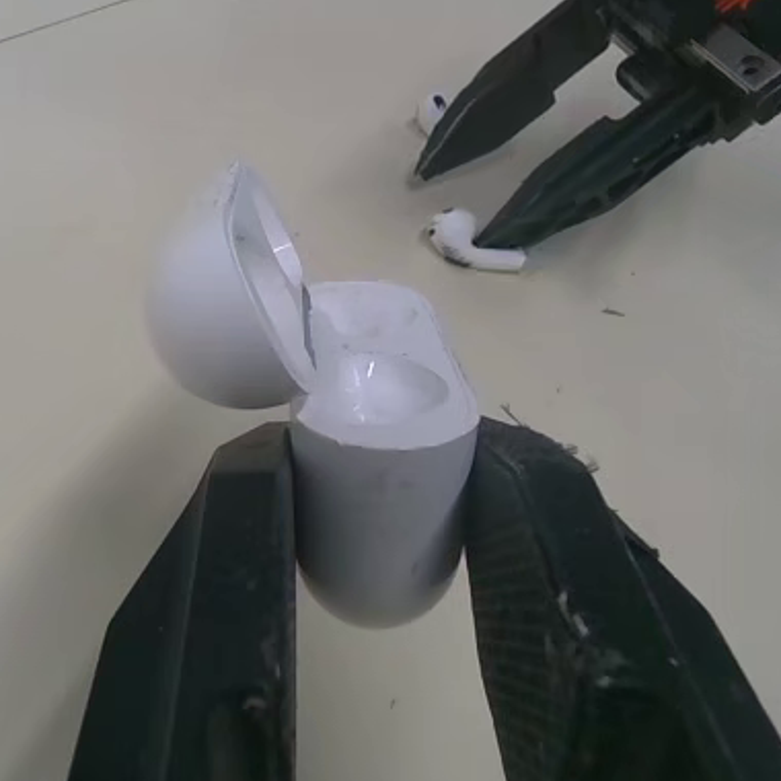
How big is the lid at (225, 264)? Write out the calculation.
Physical size ≈ 2.7 cm
Edge pixels: (219, 174), (235, 406)
Size in pixels = √((235 - 219)² + (406 - 174)²) = 233 px
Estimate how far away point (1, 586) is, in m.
0.14
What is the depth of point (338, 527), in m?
0.08
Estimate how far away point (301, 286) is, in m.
0.10
